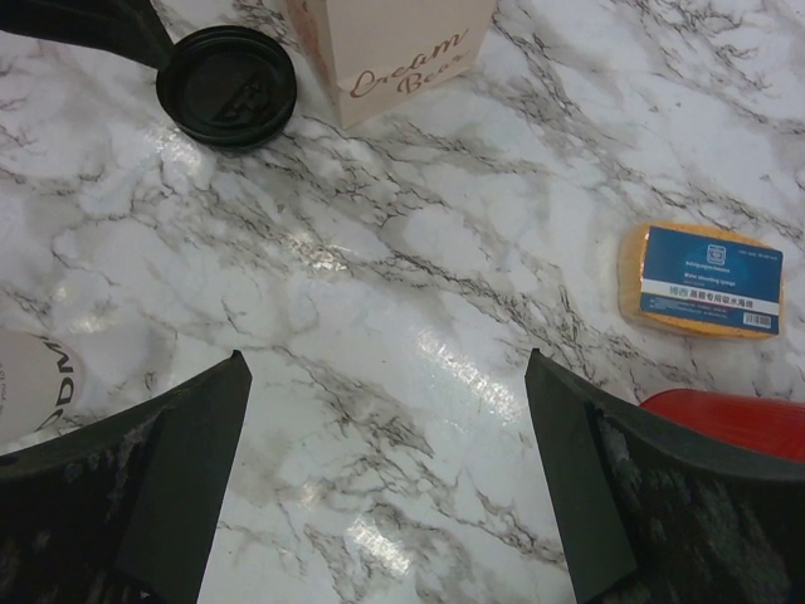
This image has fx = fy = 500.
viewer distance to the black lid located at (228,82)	35.0 cm
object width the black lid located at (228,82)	9.6 cm
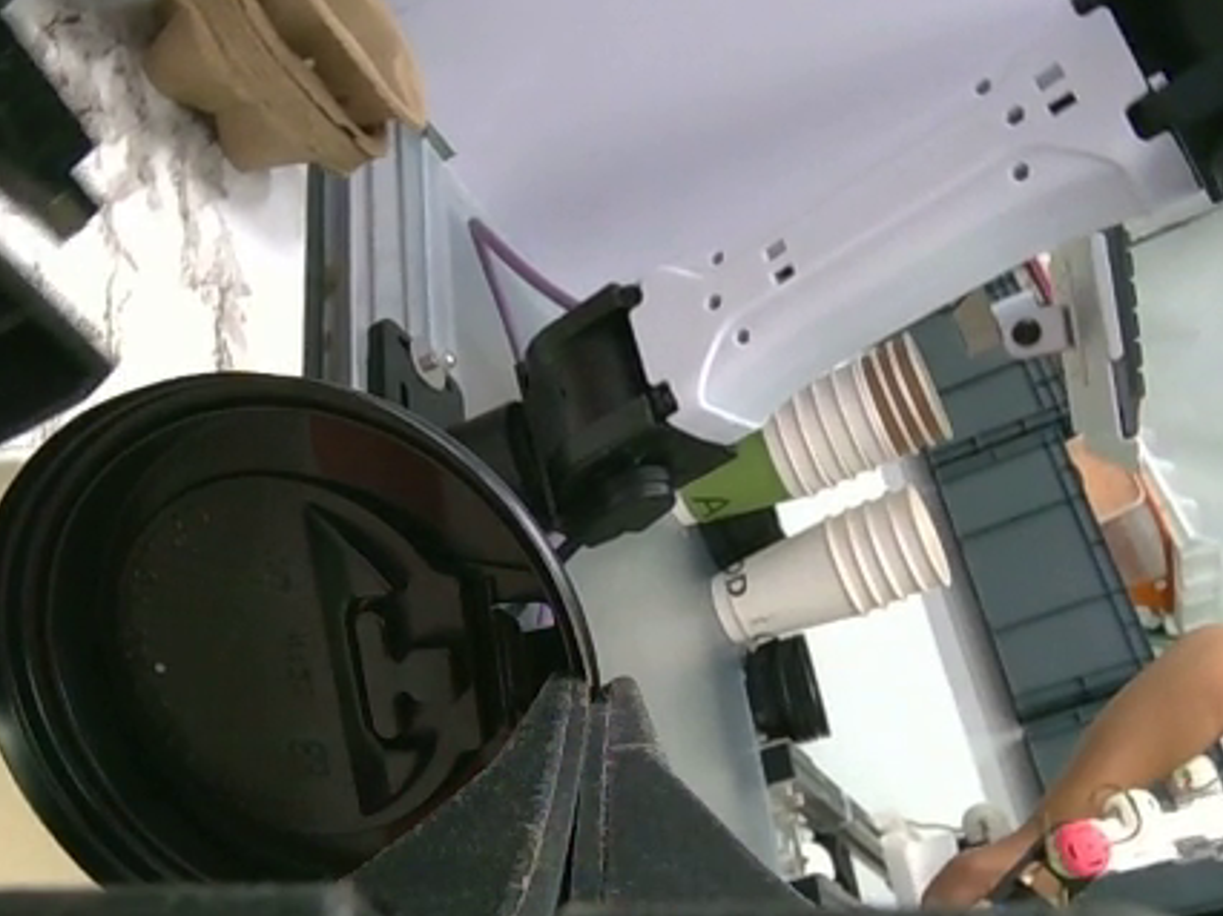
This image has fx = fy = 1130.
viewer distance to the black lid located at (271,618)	17.2 cm
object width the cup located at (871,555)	7.9 cm
